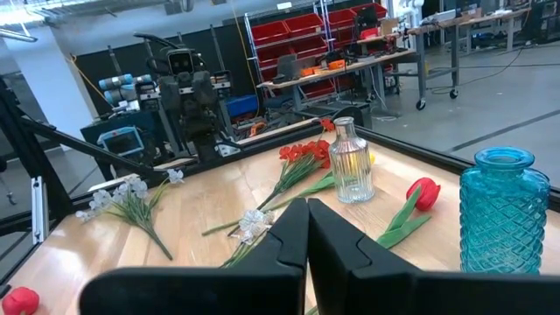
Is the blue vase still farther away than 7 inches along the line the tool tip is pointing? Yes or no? no
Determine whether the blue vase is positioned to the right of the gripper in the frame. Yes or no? yes
